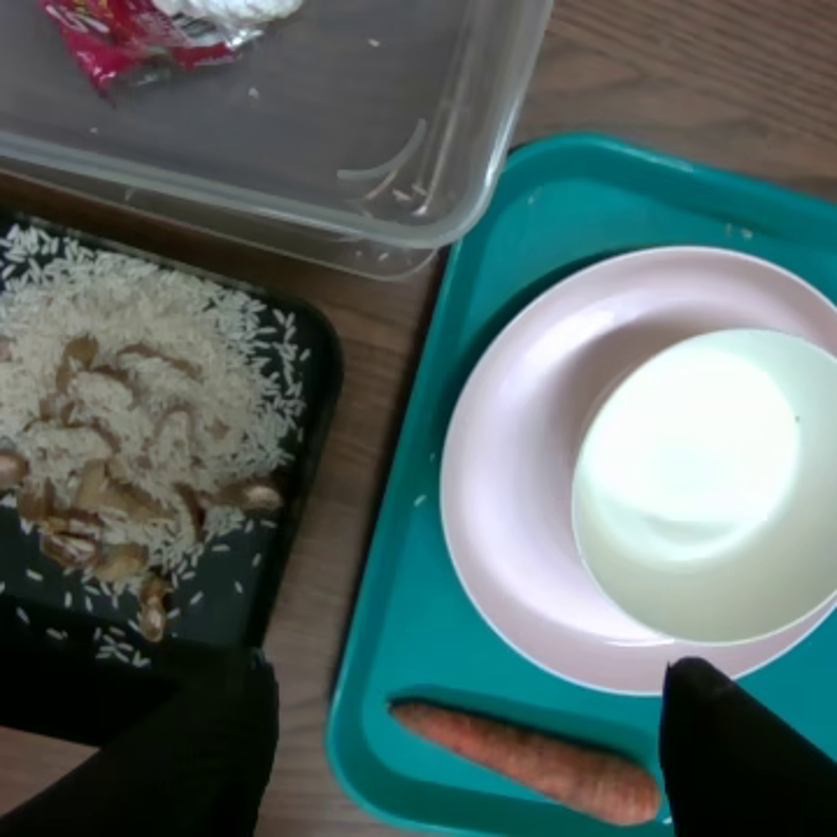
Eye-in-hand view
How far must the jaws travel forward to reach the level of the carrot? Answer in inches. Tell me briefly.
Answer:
6.1 in in the pointing direction.
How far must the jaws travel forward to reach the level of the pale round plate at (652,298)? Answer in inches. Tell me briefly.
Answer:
8.5 in in the pointing direction.
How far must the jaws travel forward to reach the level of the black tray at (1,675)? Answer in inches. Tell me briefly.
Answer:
6.4 in in the pointing direction.
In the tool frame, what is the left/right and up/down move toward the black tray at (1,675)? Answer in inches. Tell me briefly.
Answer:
The gripper should go 7.7 in left and 6.3 in down.
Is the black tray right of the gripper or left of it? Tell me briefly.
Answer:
From what I can see, left.
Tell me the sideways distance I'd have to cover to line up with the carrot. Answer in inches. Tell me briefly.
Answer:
2.0 in right, more or less.
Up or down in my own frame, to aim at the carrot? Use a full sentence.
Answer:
It has to go down to point at the carrot.
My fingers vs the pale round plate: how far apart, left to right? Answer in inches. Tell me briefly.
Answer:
Estimate: 2.8 in right.
